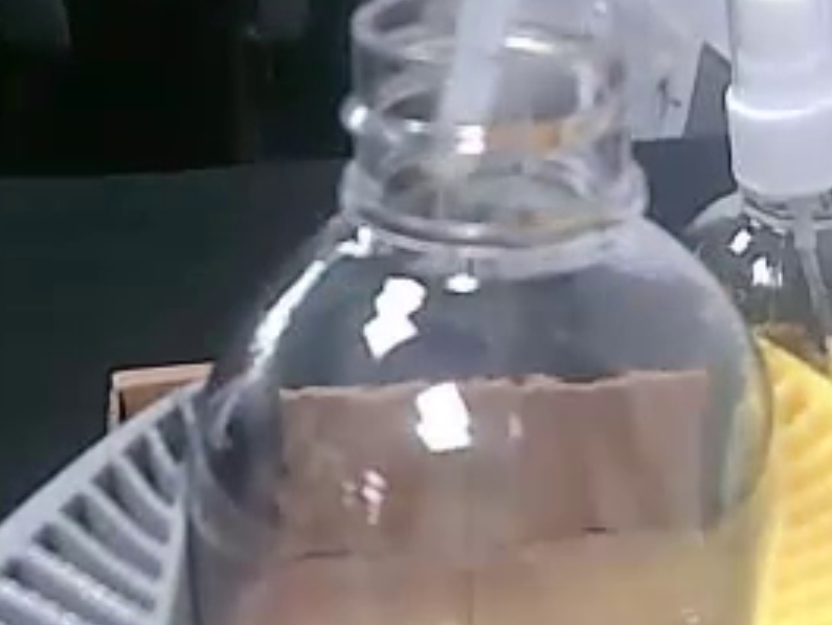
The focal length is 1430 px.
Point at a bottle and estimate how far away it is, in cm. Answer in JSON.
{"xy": [481, 441], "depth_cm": 9.4}
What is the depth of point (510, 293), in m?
0.098
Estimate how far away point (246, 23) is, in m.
1.703
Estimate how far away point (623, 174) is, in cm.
10.0
